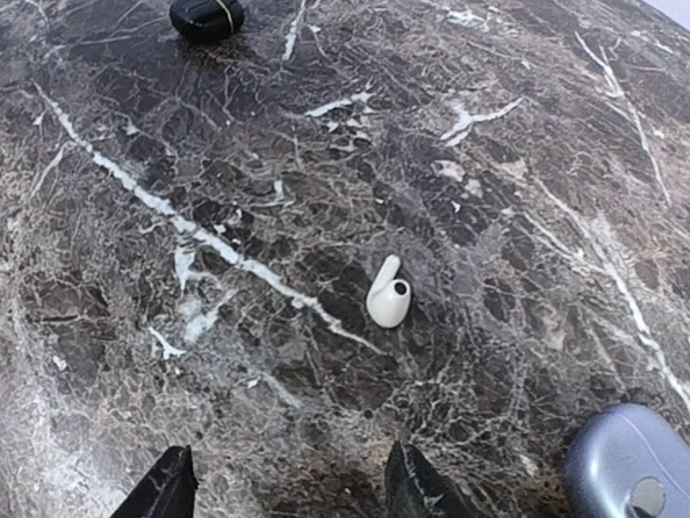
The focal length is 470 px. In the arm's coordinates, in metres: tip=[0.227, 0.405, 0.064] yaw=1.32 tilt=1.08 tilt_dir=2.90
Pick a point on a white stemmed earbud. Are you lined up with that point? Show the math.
White stemmed earbud: at (387, 302)
Spot straight below the gripper: (295, 488)
Offset right in the image ≈ 0.033 m
Offset up in the image ≈ 0.061 m
Image right, in the arm's axes = (cos(yaw), sin(yaw)) = (cos(1.32), sin(1.32)) = (0.248, 0.969)
Image up, in the arm's axes = (-sin(yaw), cos(yaw)) = (-0.969, 0.248)
Move = offset right · image right + offset up · image up = 0.033 · (0.248, 0.969) + 0.061 · (-0.969, 0.248) = (-0.051, 0.047) m
Goal = tip + move = (0.227, 0.405) + (-0.051, 0.047) = (0.176, 0.452) m
Length of the move = √((-0.051)² + 0.047²) = 0.069 m
Lined up (within 0.02 m)? 0.069 ≥ 0.02, so no
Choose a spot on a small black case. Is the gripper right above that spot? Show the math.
Small black case: at (207, 16)
Spot straight below the gripper: (295, 488)
Offset right in the image ≈ -0.054 m
Offset up in the image ≈ 0.258 m
Image right, in the arm's axes = (cos(yaw), sin(yaw)) = (cos(1.32), sin(1.32)) = (0.248, 0.969)
Image up, in the arm's axes = (-sin(yaw), cos(yaw)) = (-0.969, 0.248)
Move = offset right · image right + offset up · image up = -0.054 · (0.248, 0.969) + 0.258 · (-0.969, 0.248) = (-0.263, 0.012) m
Goal = tip + move = (0.227, 0.405) + (-0.263, 0.012) = (-0.036, 0.417) m
Length of the move = √((-0.263)² + 0.012²) = 0.263 m
Lined up (within 0.02 m)? 0.263 ≥ 0.02, so no
